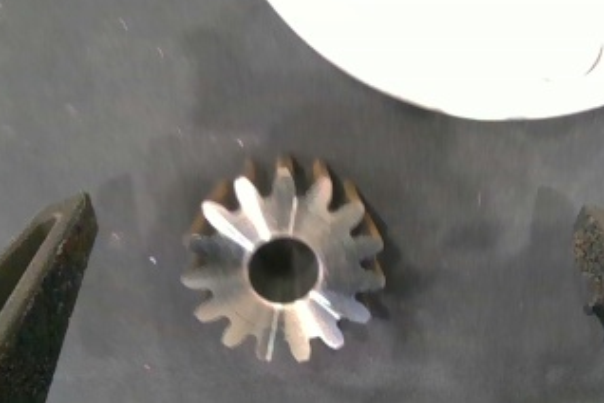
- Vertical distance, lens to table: 14.5 cm
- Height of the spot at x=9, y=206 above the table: 0.0 cm
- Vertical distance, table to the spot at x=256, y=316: 2.4 cm
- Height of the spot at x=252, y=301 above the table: 2.4 cm
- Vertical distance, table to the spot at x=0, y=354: 7.0 cm
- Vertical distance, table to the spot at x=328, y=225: 2.5 cm
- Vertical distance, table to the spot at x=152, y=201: 0.0 cm
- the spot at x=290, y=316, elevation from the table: 2.4 cm
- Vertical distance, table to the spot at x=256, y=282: 2.3 cm
